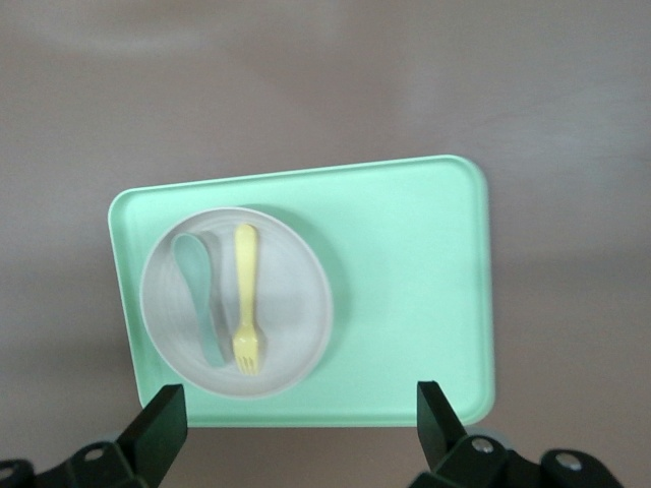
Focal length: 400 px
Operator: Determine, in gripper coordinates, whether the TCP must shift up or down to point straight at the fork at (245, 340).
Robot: down
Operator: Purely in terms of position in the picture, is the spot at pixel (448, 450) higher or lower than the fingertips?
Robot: lower
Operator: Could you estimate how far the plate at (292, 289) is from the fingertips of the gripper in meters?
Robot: 0.238 m
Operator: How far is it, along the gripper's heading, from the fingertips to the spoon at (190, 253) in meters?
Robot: 0.232 m
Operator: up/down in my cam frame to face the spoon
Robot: up
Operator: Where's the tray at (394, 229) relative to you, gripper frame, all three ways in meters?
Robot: right: 0.076 m, then up: 0.050 m, then forward: 0.222 m
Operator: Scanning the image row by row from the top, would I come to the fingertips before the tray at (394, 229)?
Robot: no
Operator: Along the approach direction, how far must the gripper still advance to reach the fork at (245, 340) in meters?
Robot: 0.237 m
